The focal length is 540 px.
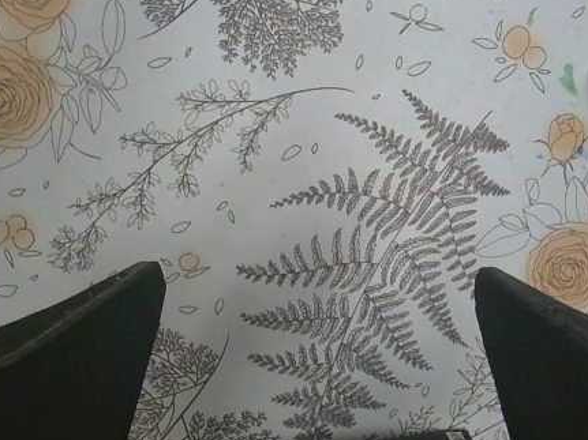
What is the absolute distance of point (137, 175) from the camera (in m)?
0.207

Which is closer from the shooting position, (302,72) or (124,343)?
(124,343)

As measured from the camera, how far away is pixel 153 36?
199 millimetres

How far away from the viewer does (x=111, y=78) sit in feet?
0.658

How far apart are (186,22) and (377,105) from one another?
3.08 inches

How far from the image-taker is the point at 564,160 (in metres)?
0.215

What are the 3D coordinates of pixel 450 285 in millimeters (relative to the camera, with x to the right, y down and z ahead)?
(66, 27, 220)

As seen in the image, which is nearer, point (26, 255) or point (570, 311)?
point (570, 311)

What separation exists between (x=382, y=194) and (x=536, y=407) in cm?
11.6

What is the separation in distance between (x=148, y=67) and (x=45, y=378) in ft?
0.451

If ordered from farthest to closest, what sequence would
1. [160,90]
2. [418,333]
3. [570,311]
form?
[418,333] → [160,90] → [570,311]

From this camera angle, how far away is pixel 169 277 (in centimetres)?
21.3

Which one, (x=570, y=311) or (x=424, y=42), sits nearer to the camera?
(x=570, y=311)

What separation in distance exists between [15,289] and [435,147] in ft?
0.568

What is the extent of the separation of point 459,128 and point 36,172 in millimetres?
164

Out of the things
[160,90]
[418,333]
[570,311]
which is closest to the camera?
[570,311]

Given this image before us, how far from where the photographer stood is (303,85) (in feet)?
0.672

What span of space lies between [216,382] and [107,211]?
8.1 centimetres

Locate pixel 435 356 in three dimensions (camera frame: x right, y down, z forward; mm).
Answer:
(60, 58, 225)

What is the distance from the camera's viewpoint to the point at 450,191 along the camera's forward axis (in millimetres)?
214

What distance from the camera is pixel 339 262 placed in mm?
216

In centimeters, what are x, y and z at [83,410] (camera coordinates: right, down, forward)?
(-4.1, 3.7, 10.7)

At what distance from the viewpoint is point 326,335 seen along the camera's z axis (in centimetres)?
22.1
